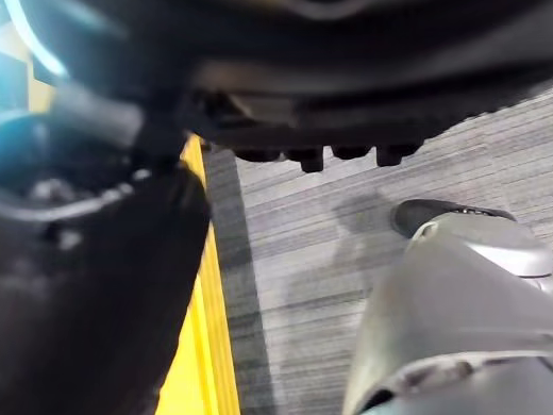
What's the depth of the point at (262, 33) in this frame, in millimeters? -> 44 mm
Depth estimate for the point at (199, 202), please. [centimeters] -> 6.7 cm
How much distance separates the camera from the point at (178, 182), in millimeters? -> 62 mm
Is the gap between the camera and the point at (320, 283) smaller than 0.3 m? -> no
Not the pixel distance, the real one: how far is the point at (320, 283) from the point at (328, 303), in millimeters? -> 42 mm
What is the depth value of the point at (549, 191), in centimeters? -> 49.4 cm
